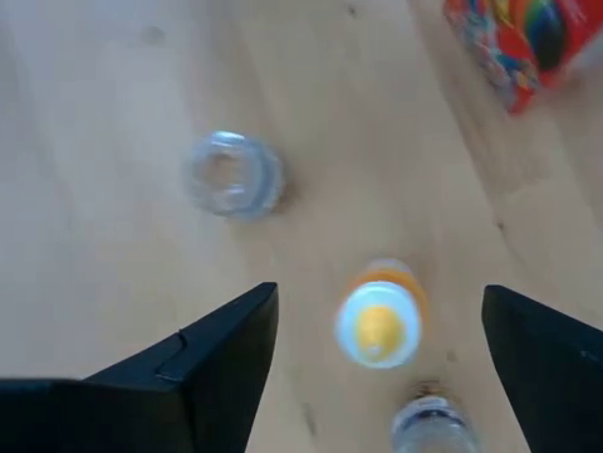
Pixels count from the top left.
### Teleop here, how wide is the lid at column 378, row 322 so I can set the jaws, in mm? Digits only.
28

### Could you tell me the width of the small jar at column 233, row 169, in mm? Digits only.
46

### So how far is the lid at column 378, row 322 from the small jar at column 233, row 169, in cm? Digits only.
9.9

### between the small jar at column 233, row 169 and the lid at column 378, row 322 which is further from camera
small jar

